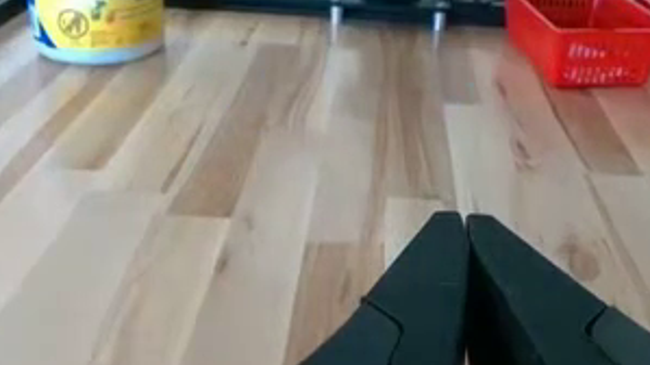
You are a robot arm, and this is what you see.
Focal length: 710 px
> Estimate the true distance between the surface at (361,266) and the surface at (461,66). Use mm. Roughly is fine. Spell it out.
three hundred six millimetres
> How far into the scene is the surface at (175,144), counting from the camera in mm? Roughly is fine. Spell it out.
four hundred eighty-nine millimetres
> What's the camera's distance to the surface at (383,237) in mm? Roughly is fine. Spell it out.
three hundred ninety-six millimetres
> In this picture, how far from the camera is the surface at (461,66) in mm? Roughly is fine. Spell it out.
six hundred twenty-two millimetres
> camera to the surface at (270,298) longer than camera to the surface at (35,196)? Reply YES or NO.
NO
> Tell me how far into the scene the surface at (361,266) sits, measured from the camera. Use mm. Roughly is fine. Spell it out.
three hundred seventy-five millimetres
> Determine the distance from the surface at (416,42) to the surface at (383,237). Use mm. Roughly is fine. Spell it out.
three hundred thirty-one millimetres
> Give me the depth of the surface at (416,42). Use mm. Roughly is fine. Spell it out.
six hundred seventy-six millimetres
